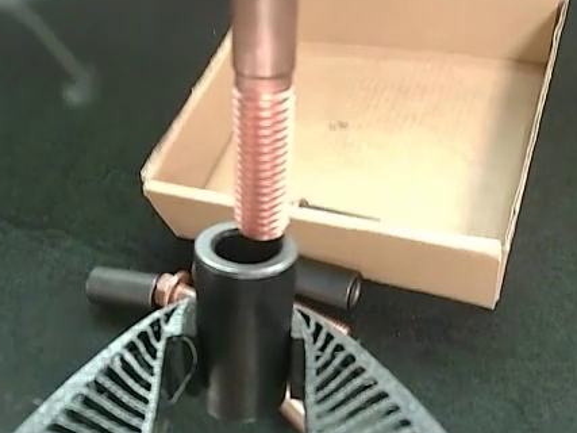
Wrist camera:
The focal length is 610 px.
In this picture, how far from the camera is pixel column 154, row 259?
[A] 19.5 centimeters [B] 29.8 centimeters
[B]
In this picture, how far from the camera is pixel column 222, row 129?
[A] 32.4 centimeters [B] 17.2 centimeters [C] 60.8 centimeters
[A]
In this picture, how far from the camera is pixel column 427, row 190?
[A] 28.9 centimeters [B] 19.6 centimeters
[A]
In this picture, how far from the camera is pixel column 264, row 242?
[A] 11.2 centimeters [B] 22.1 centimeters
[A]
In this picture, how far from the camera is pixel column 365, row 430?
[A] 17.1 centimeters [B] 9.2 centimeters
[B]
